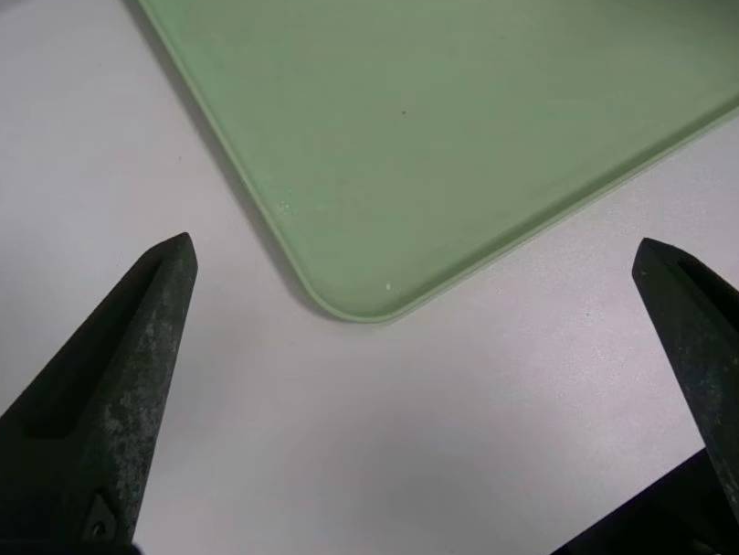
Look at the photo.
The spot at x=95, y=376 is 201 mm above the table.
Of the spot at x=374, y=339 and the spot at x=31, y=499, the spot at x=31, y=499 is higher.
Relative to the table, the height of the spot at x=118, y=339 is 195 mm.
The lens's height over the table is 291 mm.
